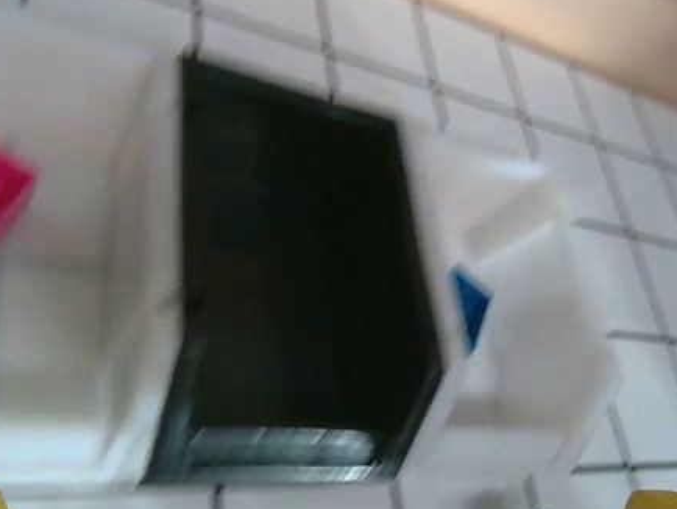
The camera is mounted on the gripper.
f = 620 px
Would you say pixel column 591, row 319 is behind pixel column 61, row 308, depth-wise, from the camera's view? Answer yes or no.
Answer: Yes.
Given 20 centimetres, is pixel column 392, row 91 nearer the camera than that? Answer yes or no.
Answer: No.
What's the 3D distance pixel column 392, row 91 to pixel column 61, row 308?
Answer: 30.1 centimetres.
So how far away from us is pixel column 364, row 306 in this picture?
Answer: 32.4 centimetres.
